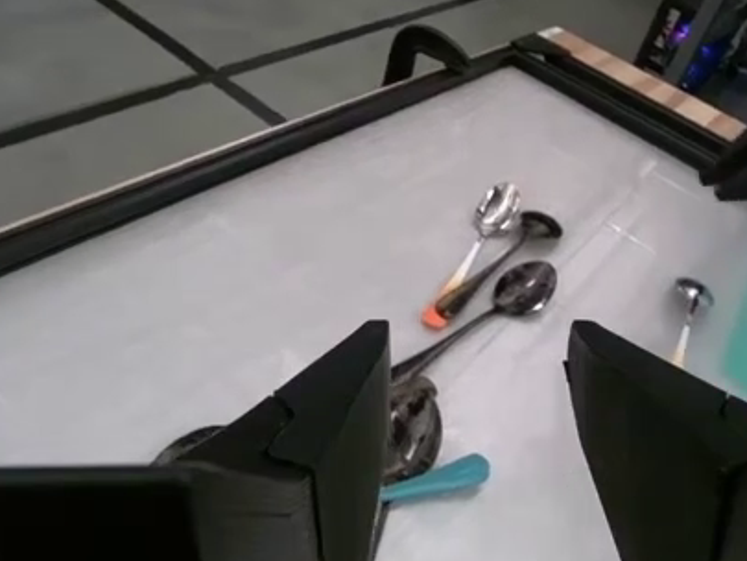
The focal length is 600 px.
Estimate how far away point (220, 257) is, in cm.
41.7
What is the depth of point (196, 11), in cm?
250.7
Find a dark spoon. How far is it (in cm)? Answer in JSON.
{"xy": [539, 226], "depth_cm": 51.2}
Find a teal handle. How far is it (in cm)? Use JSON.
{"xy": [462, 475], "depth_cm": 32.7}
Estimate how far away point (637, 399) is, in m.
0.077
